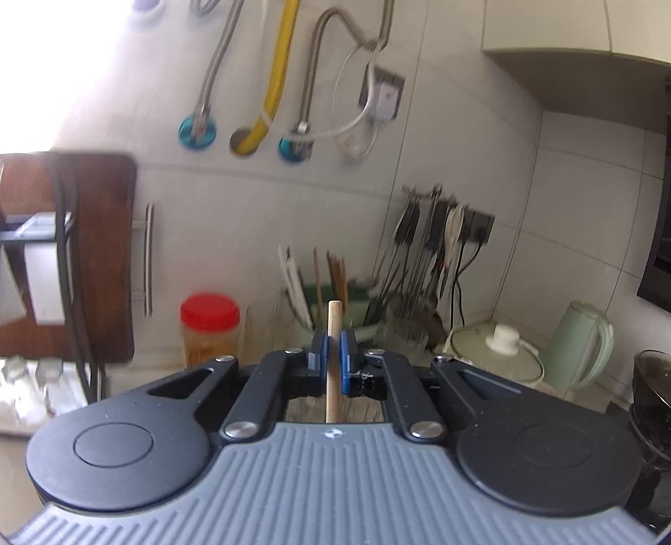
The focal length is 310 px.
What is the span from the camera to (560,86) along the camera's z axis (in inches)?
24.35

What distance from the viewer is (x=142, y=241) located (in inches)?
15.31

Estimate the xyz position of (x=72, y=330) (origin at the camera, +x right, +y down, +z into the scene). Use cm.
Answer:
(-28.6, 7.2, 24.7)

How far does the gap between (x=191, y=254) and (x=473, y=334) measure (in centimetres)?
47.4

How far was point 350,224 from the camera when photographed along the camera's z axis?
1.984 ft

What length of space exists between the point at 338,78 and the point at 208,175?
10.84 inches

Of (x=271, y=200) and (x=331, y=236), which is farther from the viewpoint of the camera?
(x=331, y=236)

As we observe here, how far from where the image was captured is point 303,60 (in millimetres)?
431

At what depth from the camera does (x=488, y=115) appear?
71.6 cm

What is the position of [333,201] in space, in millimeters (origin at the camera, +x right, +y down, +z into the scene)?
(-2, -114, 568)

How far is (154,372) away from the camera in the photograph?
1.602ft

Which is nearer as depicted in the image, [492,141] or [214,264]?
[214,264]

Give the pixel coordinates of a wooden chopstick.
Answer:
(333, 361)

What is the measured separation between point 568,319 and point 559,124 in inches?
27.42

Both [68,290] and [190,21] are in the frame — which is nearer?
[68,290]

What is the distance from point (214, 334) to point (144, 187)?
0.24 m

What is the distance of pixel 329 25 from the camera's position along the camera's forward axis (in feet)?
1.40

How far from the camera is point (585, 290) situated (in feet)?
2.54
